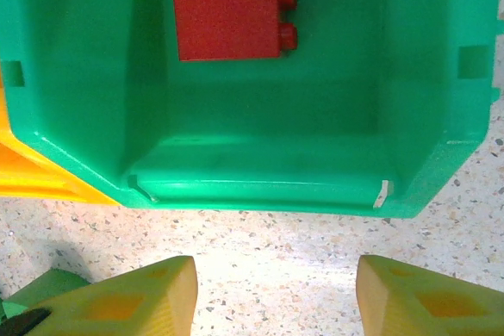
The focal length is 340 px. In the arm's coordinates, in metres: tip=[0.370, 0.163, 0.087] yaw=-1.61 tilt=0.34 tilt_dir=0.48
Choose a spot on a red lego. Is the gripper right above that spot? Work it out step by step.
Red lego: pixel (228, 8)
Where the gripper would land: (293, 218)
Offset right in the image: about -0.022 m
Offset up in the image: about 0.078 m
Image right, in the arm's axes = (cos(yaw), sin(yaw)) = (cos(-1.61), sin(-1.61)) = (-0.039, -0.999)
Image up, in the arm's axes = (-sin(yaw), cos(yaw)) = (0.999, -0.039)
Move = offset right * image right + offset up * image up = -0.022 * (-0.039, -0.999) + 0.078 * (0.999, -0.039) = (0.079, 0.019) m
New position = tip + move = (0.370, 0.163) + (0.079, 0.019) = (0.449, 0.182) m
Length of the move = sqrt(0.079^2 + 0.019^2) = 0.081 m
Lined up (within 0.02 m)? 0.081 >= 0.02, so no
